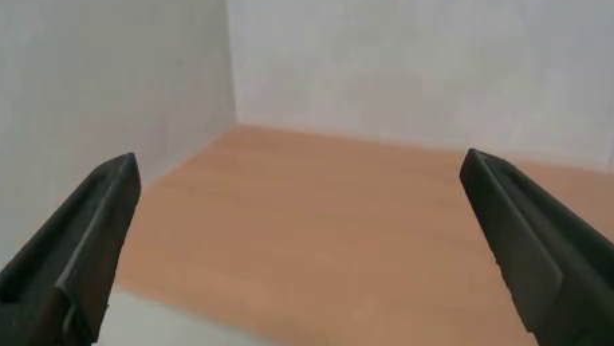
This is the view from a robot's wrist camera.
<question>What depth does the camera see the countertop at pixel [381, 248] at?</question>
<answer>60.7 cm</answer>
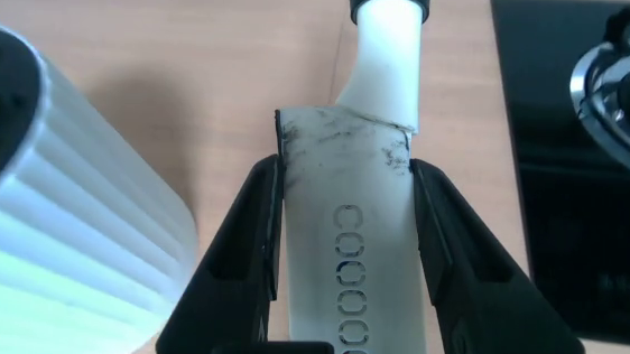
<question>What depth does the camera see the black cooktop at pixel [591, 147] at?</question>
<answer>34.7 cm</answer>
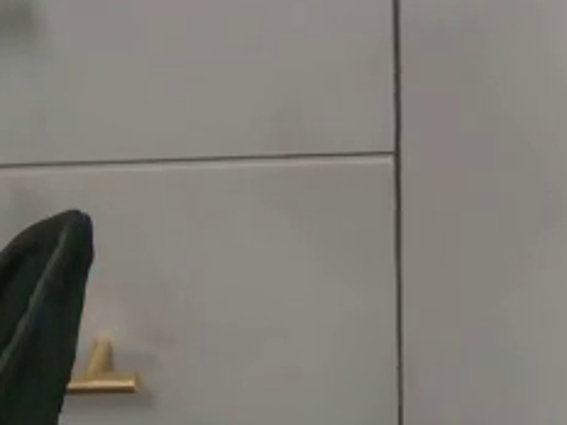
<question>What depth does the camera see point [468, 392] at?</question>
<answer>43.9 cm</answer>
